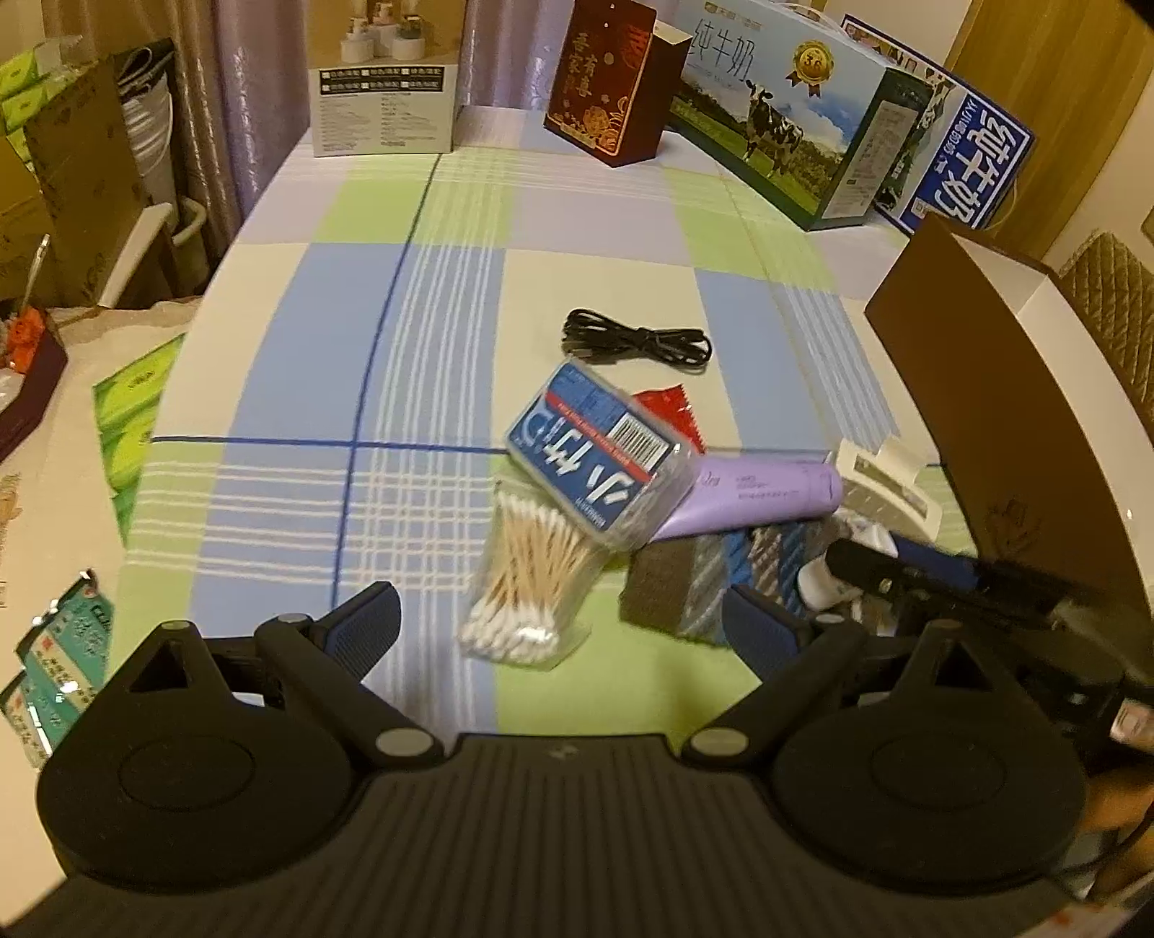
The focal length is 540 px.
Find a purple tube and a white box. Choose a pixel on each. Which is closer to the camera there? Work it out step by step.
Purple tube: at (756, 498), depth ≈ 24.5 cm
White box: at (381, 108), depth ≈ 37.3 cm
Depths: 24.5 < 37.3
Closer: purple tube
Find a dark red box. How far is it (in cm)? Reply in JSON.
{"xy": [612, 79], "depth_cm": 39.4}
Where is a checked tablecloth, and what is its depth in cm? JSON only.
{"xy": [325, 374], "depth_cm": 28.1}
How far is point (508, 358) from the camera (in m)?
0.309
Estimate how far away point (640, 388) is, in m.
0.313
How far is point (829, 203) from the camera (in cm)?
44.4
